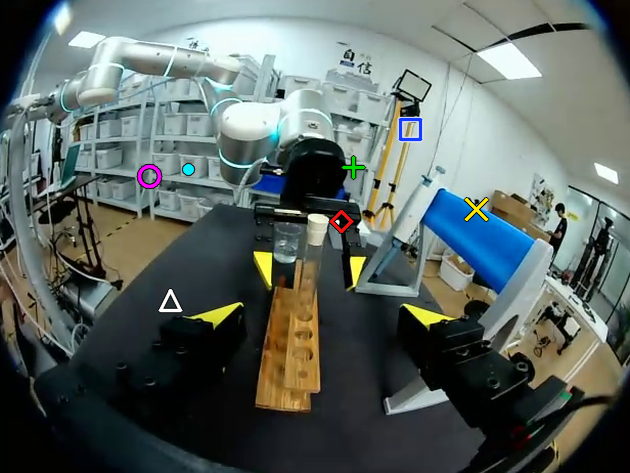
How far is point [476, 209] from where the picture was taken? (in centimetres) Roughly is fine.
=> 23 centimeters
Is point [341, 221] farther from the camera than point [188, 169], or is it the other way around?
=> point [188, 169]
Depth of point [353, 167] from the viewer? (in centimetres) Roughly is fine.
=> 230 centimeters
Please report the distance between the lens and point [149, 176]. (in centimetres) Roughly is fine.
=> 179 centimeters
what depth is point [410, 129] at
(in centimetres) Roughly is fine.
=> 176 centimeters
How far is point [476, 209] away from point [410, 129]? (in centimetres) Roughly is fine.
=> 197 centimeters
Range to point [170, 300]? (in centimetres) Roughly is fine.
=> 32 centimeters
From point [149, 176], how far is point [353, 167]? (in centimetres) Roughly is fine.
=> 231 centimeters
